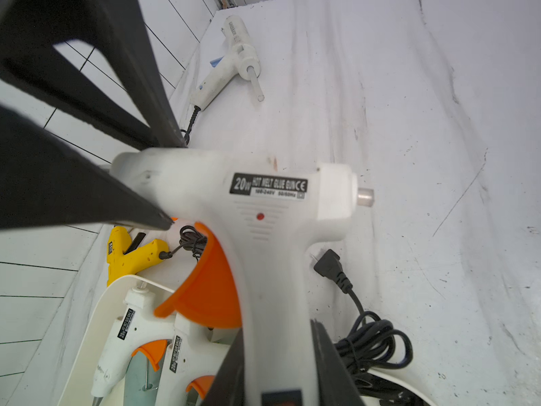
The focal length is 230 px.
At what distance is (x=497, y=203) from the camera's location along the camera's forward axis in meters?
0.193

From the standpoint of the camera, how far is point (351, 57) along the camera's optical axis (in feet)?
1.006

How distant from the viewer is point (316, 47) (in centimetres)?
34.0

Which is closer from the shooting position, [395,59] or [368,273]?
[368,273]

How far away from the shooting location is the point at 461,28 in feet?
0.839

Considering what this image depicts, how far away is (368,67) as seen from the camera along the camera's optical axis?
0.291 m

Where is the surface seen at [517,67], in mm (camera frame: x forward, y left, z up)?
(220, -245, 127)

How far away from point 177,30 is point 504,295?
671 millimetres

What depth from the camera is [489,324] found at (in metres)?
0.172

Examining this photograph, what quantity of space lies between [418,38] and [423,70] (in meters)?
0.047

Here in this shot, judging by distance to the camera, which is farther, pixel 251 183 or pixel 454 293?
pixel 454 293

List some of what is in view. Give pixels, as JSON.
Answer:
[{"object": "white hot melt glue gun", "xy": [256, 211]}]

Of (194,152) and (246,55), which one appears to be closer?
(194,152)

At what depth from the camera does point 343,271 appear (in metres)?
0.225

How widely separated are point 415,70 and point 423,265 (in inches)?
8.27

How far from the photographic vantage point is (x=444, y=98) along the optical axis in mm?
240

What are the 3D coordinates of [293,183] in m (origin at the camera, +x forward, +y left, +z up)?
(0.071, -0.008, 0.006)

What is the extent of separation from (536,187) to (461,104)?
0.099 meters
